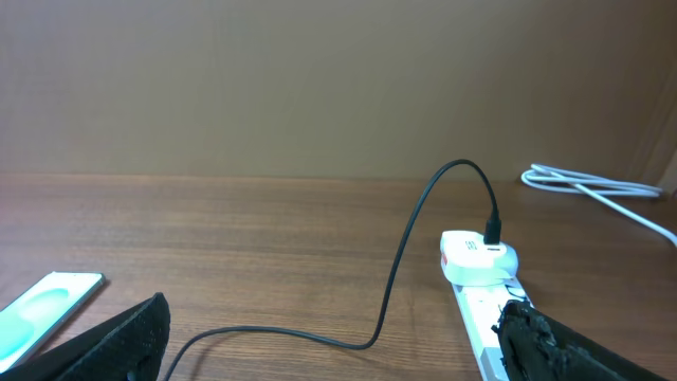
Question: If I'm looking through this camera, how far away is the phone, in m? Answer in a sentence.
Answer: From where the picture was taken, the phone is about 0.329 meters away.

Question: If I wanted my jaws lined up with the phone, how far would I slide sideways, in m? Answer in a sentence.
Answer: The side offset from the fingertips to the phone works out to 0.290 meters left.

